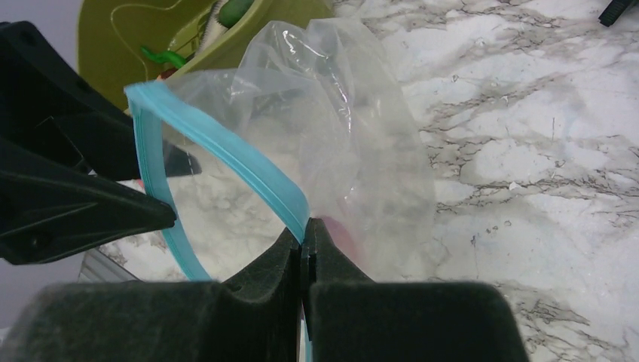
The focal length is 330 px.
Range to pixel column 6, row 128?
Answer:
About 17.1cm
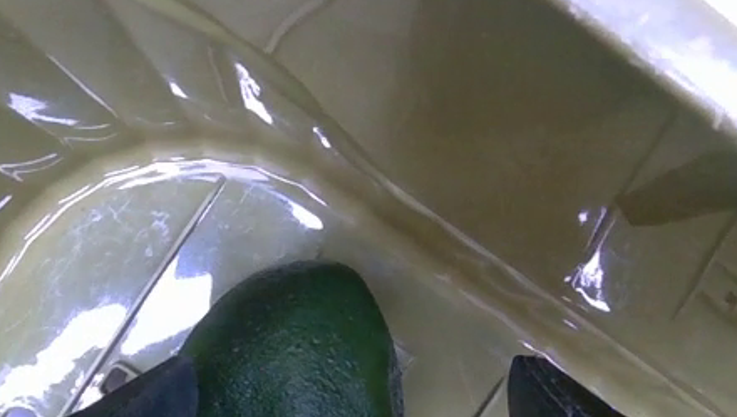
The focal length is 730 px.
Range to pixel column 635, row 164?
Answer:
About 7.5cm
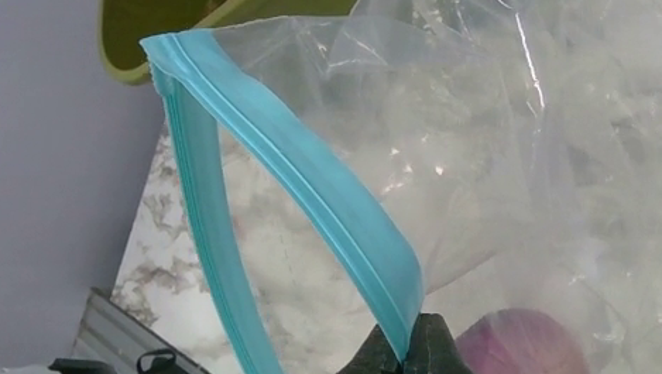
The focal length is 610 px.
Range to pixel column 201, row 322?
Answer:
About 67.3cm
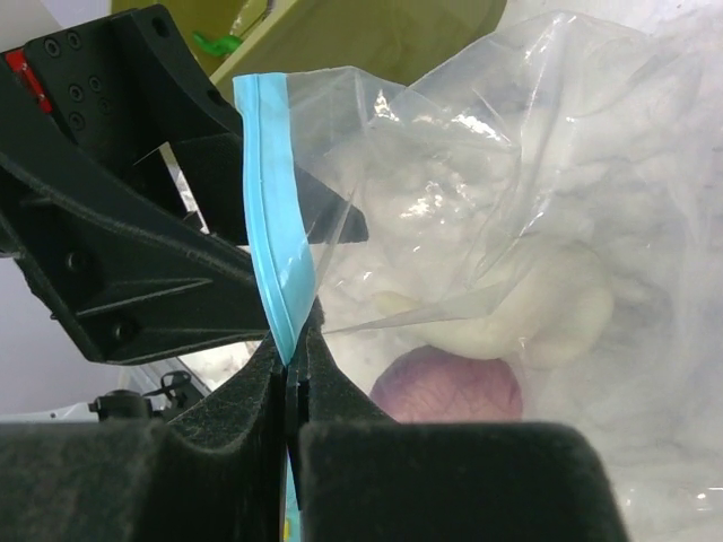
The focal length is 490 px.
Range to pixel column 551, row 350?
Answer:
About 32.5cm
